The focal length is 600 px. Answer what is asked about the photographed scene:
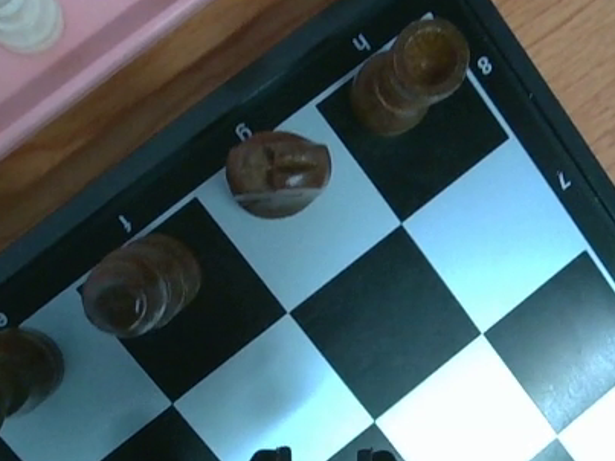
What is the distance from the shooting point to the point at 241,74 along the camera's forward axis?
0.128 meters

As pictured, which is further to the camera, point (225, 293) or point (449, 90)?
point (225, 293)

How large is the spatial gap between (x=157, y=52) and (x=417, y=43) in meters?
0.067

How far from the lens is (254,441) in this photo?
128 mm

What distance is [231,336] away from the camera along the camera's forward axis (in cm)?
12.7

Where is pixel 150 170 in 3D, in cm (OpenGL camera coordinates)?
(-3.3, 1.2, -12.6)

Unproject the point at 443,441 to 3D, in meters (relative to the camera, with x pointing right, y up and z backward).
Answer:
(0.031, -0.048, -0.133)

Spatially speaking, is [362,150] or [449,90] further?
[362,150]

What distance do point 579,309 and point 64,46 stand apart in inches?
5.18

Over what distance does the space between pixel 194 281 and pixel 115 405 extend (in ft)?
0.108

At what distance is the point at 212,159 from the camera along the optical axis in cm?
12.7

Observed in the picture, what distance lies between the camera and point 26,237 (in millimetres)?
123

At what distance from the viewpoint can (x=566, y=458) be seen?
136 millimetres

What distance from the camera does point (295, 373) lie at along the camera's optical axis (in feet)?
0.423

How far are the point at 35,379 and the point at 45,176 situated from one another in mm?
50

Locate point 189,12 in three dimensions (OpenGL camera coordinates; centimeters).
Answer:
(-2.5, 4.6, -13.0)

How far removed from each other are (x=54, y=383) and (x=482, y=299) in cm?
9.3

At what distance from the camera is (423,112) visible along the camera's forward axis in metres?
0.122

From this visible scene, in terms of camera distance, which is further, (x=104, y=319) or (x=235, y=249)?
(x=235, y=249)

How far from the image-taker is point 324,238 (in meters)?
0.130

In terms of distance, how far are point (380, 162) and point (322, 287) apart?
3.0 cm
